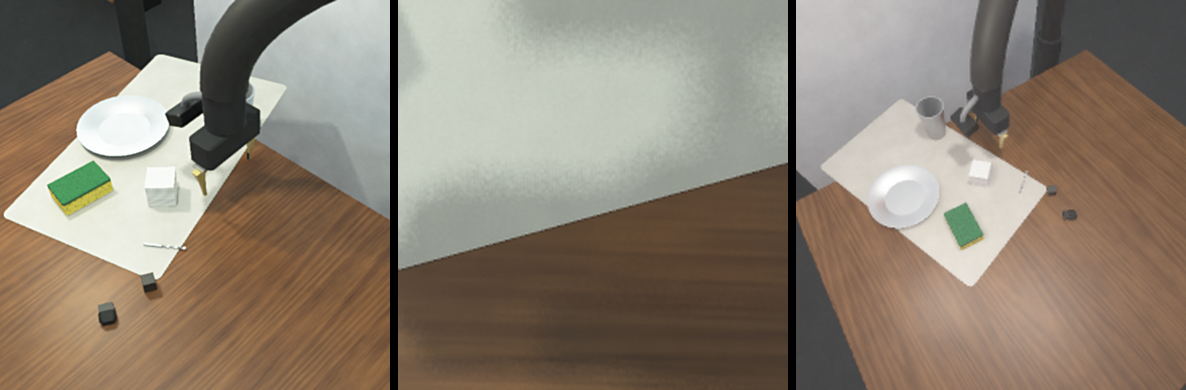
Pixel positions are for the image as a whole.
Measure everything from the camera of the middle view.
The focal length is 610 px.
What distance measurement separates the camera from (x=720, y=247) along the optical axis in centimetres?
15.8

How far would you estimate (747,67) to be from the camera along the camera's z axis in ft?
0.473

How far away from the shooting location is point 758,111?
0.483 feet

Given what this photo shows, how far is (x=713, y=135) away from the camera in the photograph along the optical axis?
0.484ft

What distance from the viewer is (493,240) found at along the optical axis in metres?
0.149

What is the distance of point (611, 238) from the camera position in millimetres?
154
